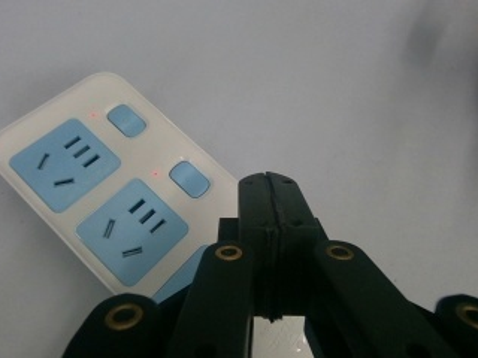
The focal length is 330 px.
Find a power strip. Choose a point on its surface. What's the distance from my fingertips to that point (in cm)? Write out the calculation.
Where the fingertips would meet: pixel (262, 200), depth ≈ 11.4 cm
Power strip: pixel (130, 191), depth ≈ 13.9 cm
Forward = object depth − fingertip depth = 13.9 − 11.4 = 2.5 cm
Right of the fingertips ≈ -5.4 cm
Down from the fingertips ≈ -0.2 cm
Total distance = √(forward² + right² + down²) = √(2.5² + (-5.4)² + (-0.2)²) = 6.0 cm
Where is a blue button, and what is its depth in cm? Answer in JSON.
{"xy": [123, 117], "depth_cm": 15.3}
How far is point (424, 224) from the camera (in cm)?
19.3
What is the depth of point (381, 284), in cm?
6.2
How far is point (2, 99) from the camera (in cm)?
17.8
